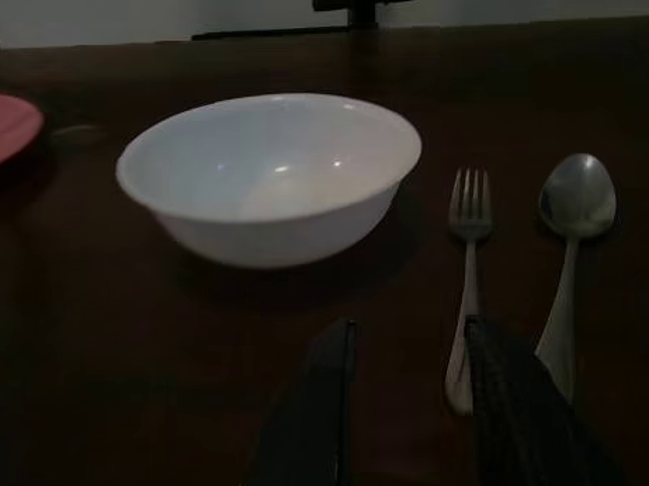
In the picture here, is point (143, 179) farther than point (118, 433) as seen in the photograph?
Yes

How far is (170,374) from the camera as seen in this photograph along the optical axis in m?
0.218

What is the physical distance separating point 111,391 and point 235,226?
0.258 ft

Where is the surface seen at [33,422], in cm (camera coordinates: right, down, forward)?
(-10.8, 6.6, 20.8)

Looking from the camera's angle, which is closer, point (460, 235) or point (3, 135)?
point (460, 235)

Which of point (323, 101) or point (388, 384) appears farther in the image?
point (323, 101)

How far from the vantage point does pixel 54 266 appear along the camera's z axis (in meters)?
0.294

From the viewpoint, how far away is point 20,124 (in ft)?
1.440

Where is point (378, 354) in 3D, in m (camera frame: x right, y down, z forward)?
(0.022, 0.044, 0.217)

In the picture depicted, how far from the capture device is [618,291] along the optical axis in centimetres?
23.8

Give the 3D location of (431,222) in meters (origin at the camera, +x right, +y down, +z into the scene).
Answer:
(0.058, -0.011, 0.297)

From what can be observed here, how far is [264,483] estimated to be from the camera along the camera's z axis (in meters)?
0.068

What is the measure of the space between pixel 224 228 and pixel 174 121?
0.365ft

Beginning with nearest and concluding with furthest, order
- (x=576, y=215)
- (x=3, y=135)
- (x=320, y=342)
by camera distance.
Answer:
1. (x=320, y=342)
2. (x=576, y=215)
3. (x=3, y=135)

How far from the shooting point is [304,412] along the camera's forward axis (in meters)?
0.077

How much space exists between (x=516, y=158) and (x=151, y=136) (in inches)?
8.77

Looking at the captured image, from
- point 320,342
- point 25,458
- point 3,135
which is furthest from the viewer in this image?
point 3,135

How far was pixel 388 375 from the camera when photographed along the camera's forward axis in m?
0.208

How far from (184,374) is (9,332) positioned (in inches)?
3.73

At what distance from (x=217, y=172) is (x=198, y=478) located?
0.619 ft

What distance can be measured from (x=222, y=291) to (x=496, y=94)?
1.028 ft

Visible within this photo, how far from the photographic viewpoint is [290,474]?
0.068 metres

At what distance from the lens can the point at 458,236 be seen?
0.919 ft
